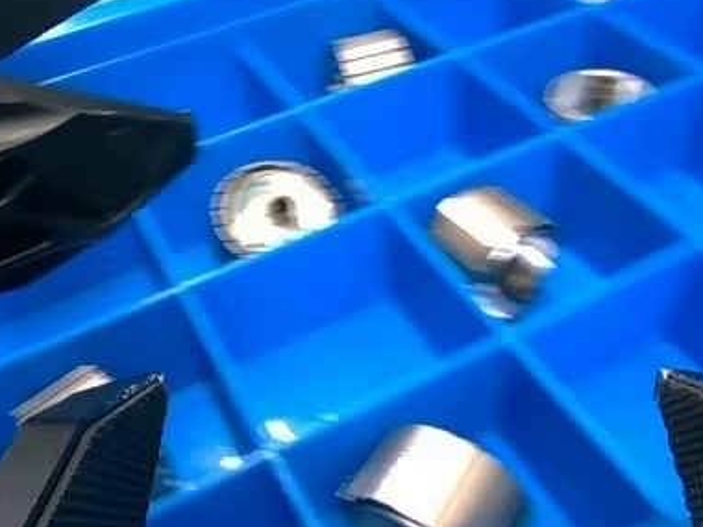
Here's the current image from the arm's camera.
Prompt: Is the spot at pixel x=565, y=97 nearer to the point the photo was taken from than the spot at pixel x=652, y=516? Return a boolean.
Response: False

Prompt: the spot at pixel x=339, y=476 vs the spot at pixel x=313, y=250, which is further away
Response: The more distant is the spot at pixel x=313, y=250.

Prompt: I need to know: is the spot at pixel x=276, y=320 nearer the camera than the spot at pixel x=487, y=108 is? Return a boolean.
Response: True

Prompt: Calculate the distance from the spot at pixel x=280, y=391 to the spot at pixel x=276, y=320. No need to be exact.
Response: My estimate is 2 cm.

